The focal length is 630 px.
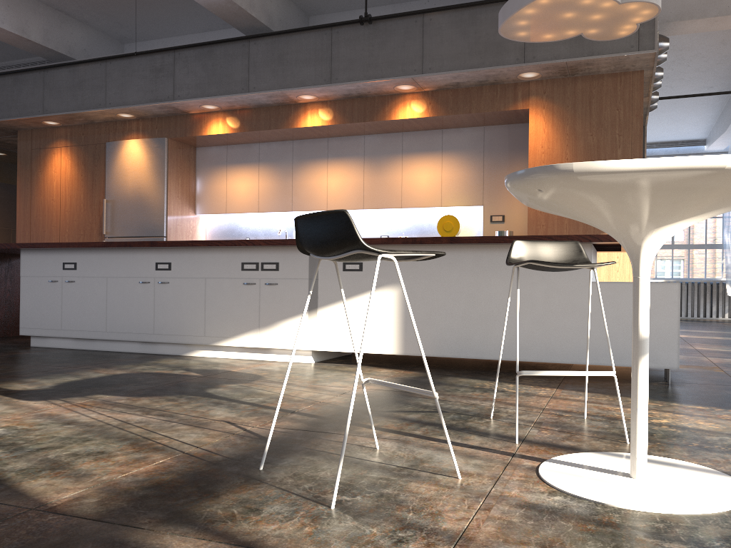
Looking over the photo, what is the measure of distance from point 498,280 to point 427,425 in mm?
1852

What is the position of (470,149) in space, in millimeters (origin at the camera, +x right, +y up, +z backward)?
(880, 1571, -7176)

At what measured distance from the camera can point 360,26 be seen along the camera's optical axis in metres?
6.51

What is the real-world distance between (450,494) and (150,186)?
7.15 meters

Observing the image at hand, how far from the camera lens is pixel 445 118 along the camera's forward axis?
681 cm

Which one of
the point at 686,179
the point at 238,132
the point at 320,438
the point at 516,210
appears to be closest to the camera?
the point at 686,179

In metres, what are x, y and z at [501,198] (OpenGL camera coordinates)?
(1.22, 1.00, -7.05)

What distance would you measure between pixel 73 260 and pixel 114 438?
3798mm

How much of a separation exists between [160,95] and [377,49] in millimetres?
2719

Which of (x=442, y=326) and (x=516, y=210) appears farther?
(x=516, y=210)

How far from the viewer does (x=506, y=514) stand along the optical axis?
1684mm

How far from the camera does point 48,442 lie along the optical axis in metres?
2.39

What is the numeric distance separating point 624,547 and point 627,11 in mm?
4278

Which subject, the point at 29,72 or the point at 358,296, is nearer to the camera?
the point at 358,296

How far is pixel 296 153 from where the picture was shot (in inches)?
312

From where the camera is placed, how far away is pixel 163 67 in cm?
736

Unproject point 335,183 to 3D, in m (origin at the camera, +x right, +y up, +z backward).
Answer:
(-0.70, 1.28, -7.75)

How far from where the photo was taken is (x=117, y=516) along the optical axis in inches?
64.4

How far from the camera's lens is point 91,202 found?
8.35m

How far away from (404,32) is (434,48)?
0.38 m

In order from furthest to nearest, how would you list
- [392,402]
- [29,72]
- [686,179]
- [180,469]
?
1. [29,72]
2. [392,402]
3. [180,469]
4. [686,179]

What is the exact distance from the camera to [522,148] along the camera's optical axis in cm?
698
